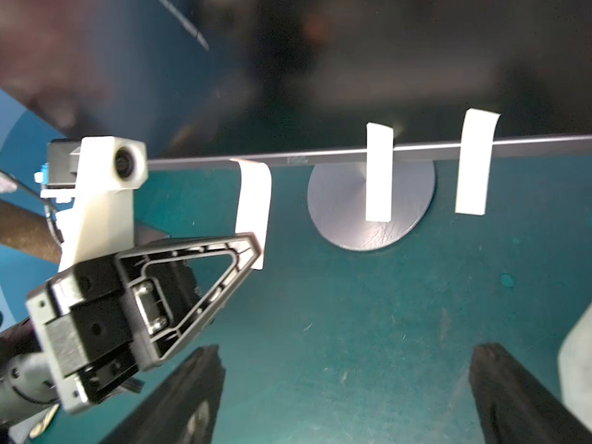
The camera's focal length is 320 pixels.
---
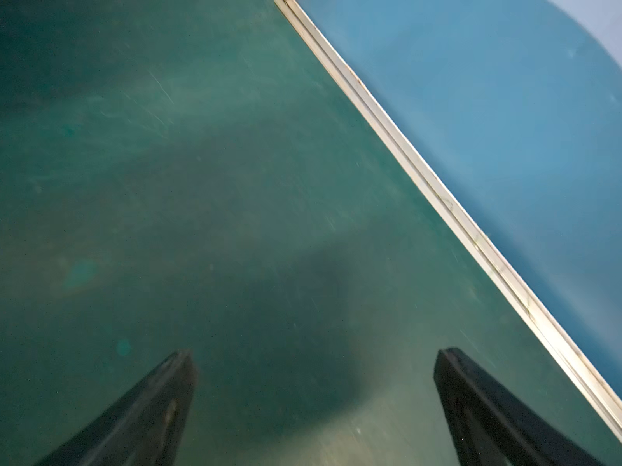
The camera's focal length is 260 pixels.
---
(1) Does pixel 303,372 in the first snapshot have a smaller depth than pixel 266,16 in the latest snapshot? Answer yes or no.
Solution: no
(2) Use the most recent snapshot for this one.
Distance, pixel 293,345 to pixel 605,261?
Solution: approx. 23.3 cm
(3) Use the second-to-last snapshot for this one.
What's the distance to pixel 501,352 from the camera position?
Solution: approx. 7.9 cm
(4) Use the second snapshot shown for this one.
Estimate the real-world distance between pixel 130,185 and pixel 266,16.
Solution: approx. 22.7 cm
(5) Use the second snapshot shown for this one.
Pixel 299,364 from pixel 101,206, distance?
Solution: approx. 17.4 cm
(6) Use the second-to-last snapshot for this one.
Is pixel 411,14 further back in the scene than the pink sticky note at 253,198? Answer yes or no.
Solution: no
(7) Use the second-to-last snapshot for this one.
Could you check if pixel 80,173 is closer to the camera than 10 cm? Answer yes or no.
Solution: no
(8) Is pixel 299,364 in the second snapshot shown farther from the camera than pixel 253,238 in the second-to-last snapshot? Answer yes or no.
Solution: no
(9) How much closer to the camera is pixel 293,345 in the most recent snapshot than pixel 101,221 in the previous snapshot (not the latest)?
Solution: 4.4 cm
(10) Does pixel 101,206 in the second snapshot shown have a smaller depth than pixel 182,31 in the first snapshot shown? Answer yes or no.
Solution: yes
